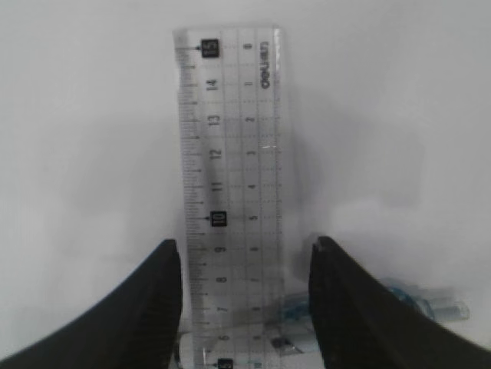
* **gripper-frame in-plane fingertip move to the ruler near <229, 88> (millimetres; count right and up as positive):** (-4, 49)
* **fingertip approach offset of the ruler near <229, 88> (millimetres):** 11
